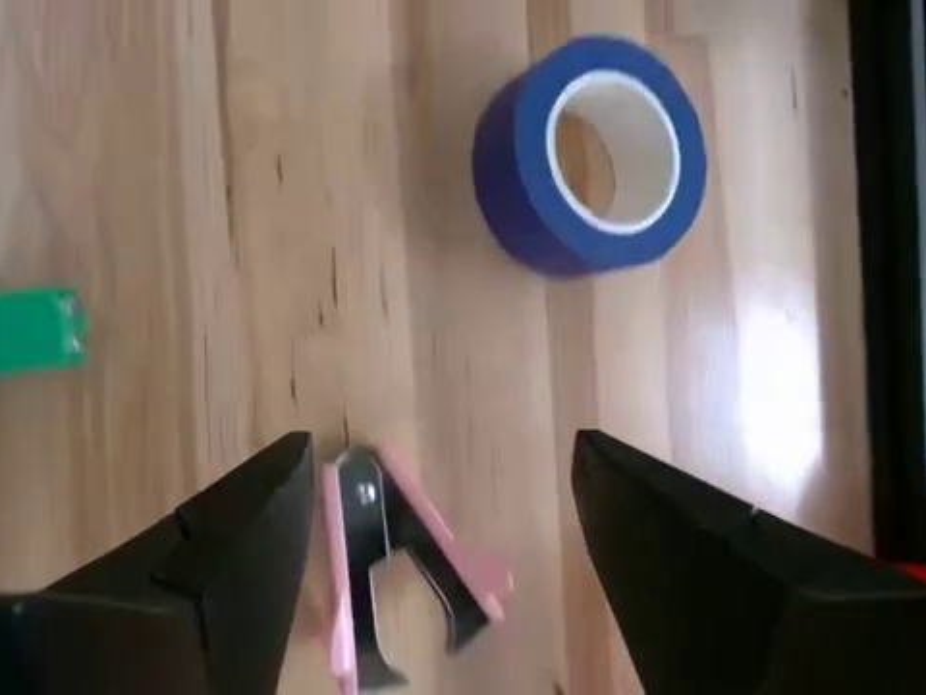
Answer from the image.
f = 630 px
After a horizontal flip of the picture, would the pink staple remover at (384, 520) sit further to the left or right than the blue tape roll at (602, 80)?
right
If this picture were rotated 180 degrees, would the pink staple remover at (384, 520) end up to the left or right of the blue tape roll at (602, 80)?
right
